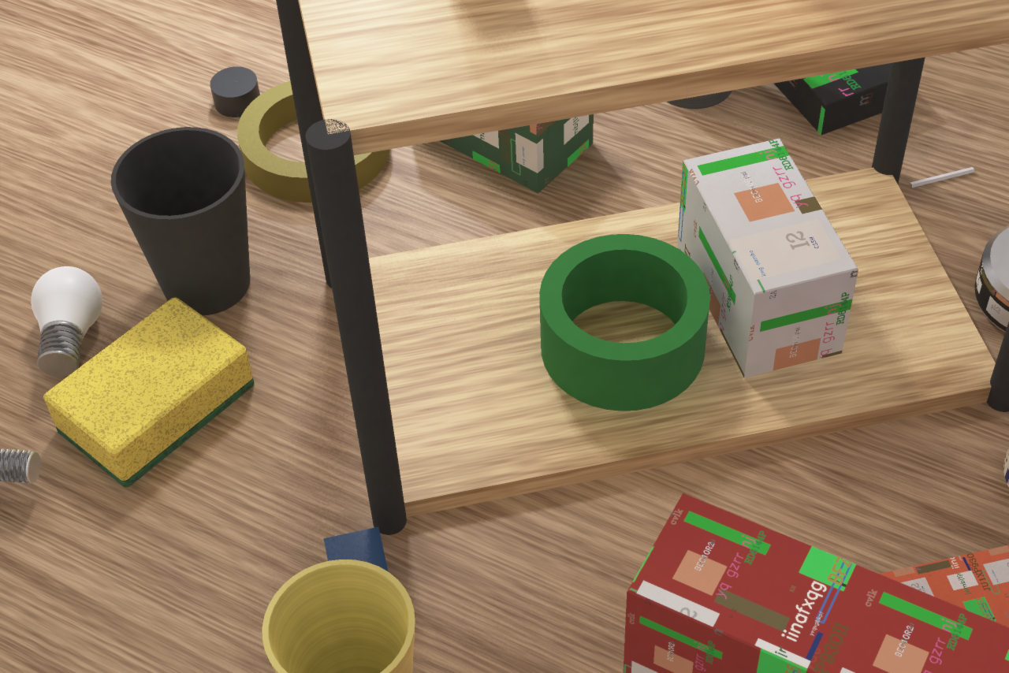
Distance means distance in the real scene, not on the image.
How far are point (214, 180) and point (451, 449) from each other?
0.810 feet

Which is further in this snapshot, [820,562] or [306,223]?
[306,223]

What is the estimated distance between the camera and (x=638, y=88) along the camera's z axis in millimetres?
720

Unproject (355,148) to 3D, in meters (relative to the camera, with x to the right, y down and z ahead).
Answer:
(-0.067, -0.084, 0.711)

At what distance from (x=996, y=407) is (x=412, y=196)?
1.365 feet

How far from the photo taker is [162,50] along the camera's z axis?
122.4 cm

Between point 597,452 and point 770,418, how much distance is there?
0.107 meters

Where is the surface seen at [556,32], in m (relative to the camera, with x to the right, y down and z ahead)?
(0.025, -0.142, 0.742)

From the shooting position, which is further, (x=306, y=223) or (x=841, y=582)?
(x=306, y=223)

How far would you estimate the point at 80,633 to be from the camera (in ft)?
2.923

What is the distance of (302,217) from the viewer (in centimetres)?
109.9

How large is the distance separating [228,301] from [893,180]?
1.498ft

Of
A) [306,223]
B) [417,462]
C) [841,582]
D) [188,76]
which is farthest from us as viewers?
[188,76]

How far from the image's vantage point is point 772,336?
950 mm

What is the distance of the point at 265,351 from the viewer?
3.350 feet

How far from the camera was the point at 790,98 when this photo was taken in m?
1.157

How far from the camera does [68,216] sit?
43.63 inches
